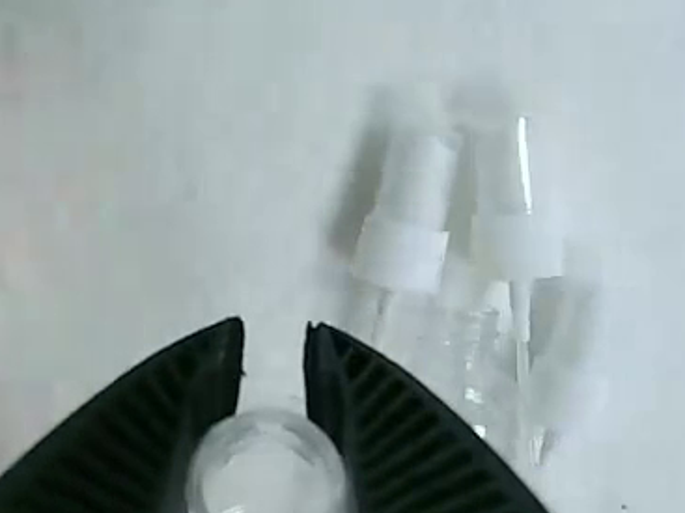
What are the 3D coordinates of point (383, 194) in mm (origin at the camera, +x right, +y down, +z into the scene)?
(11, -16, 219)

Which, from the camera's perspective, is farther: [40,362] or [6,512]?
[40,362]

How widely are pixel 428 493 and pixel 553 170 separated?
0.149 metres

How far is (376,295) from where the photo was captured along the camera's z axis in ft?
0.749

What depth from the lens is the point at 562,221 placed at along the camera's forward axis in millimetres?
235

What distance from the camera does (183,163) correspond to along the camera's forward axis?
215mm

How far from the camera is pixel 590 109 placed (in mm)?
231

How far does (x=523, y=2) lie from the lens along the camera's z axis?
0.733 feet

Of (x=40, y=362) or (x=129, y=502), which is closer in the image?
(x=129, y=502)

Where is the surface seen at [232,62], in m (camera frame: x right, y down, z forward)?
(-0.028, -0.049, 0.214)

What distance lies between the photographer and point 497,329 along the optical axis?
0.772ft

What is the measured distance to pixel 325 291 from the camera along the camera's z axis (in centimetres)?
22.6

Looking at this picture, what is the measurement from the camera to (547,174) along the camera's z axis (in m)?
0.232

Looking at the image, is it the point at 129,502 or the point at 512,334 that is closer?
the point at 129,502

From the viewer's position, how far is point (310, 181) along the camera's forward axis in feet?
0.726

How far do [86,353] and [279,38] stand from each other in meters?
0.096

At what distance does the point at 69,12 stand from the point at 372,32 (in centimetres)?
7.6

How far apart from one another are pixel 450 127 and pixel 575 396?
0.268 ft

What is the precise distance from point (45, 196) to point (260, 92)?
61 millimetres

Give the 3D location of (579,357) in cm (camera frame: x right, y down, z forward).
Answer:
(6.5, 2.8, 23.8)
